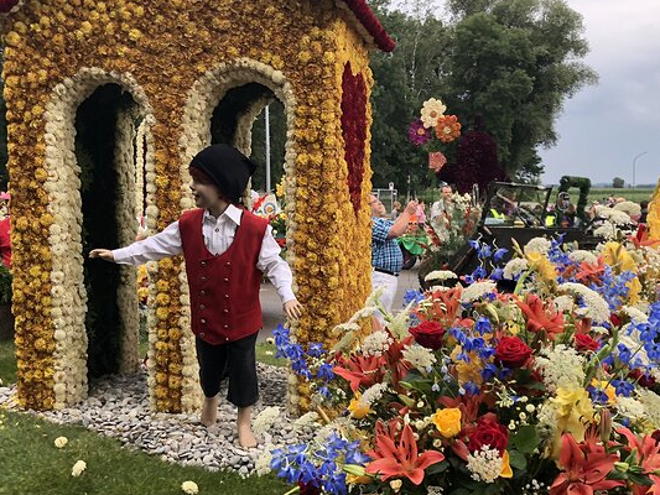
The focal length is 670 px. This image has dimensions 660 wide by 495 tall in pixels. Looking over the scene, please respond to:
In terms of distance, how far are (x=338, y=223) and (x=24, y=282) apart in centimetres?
231

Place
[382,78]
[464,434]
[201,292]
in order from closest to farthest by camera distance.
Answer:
[464,434] → [201,292] → [382,78]

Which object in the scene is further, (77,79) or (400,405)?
(77,79)

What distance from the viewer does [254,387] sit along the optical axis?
4.09m

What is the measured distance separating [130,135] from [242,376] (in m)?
2.75

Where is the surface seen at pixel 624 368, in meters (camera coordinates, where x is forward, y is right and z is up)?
(2.02, 0.91, -0.37)

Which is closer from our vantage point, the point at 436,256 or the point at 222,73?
the point at 222,73

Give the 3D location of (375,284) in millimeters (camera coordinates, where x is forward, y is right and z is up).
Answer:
(6637, 460, -366)

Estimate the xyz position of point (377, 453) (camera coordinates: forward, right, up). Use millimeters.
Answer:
(1938, 138, -603)

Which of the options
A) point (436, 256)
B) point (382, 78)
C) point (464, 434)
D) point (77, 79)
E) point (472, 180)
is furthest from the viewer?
point (382, 78)

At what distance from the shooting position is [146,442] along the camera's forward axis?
163 inches

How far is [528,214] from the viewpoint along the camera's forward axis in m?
10.5

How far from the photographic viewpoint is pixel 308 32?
4.34 metres

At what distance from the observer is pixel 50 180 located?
15.5 feet

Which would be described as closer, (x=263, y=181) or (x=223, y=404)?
(x=223, y=404)

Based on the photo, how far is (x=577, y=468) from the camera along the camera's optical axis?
171 centimetres

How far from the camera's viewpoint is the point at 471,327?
6.93 feet

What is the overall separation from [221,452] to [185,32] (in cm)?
272

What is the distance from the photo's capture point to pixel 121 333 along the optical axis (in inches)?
228

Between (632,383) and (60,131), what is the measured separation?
163 inches

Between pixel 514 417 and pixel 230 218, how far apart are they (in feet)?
7.30

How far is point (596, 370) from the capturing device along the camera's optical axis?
189cm

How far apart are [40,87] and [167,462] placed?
2.72m
